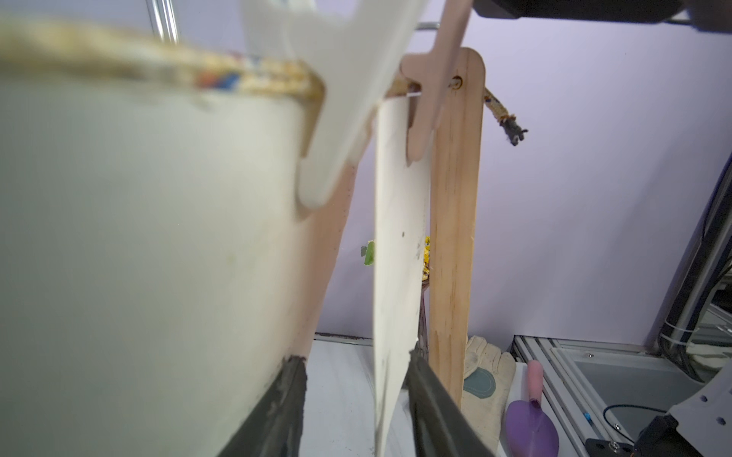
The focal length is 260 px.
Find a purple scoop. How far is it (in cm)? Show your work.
Location: (532, 437)
Edges: (505, 428), (555, 428)
Apparent size = 555 − 505 = 50 px
Actual size ≈ 7.7 cm
Depth = focal length × actual size / apparent size = 260 × 7.7 / 50 = 40.0 cm
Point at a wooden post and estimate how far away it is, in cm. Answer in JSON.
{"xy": [456, 153], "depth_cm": 15.1}
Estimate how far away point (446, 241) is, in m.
0.171
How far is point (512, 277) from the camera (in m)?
0.559
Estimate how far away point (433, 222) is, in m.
0.171
